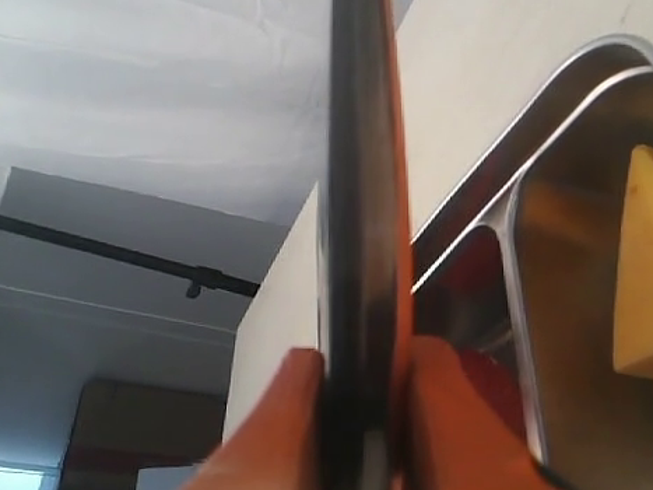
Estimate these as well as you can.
The point at (x=92, y=370) sits deeper in the scene than the point at (x=74, y=297), by 25cm.
The point at (x=176, y=440) sits deeper in the scene than the point at (x=571, y=135), by 160cm.
The point at (x=231, y=30) sits deeper in the scene than the point at (x=471, y=193), by 45cm.
The point at (x=65, y=315) is at a depth of 167cm.
The 3D distance between the point at (x=74, y=297) and the point at (x=92, y=370) comes to 32cm.
The point at (x=571, y=135) and the point at (x=65, y=315) are 161cm apart.
